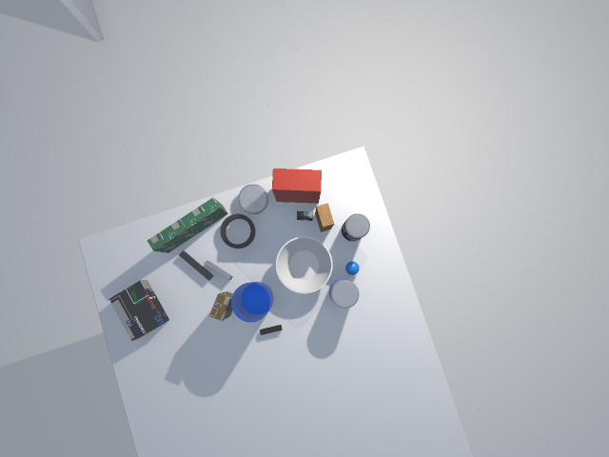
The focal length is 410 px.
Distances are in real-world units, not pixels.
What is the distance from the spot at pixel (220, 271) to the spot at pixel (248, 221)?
approx. 16.4 centimeters
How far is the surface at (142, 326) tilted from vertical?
approx. 90°
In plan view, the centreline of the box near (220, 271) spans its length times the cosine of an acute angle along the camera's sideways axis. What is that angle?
approx. 32°
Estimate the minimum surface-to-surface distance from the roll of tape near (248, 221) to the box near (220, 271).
approx. 6.8 centimeters
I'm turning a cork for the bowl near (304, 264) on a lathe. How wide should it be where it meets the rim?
approx. 14.9 centimeters
